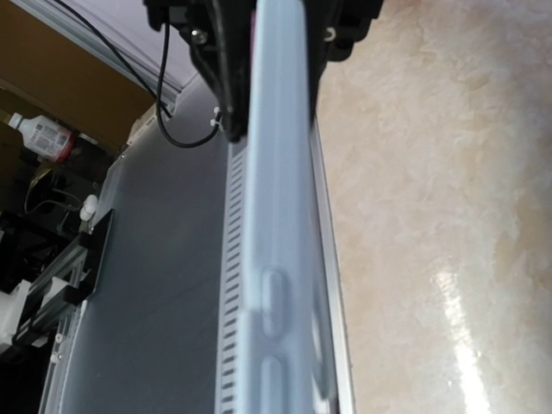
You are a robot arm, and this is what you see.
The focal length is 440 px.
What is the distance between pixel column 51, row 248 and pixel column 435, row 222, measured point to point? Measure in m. About 3.49 m.
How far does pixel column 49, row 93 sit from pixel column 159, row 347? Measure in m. About 1.31 m.
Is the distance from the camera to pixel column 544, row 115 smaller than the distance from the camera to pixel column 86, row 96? Yep.
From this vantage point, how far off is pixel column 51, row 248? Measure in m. About 3.22 m.
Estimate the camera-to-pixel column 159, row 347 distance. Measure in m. About 0.43 m.
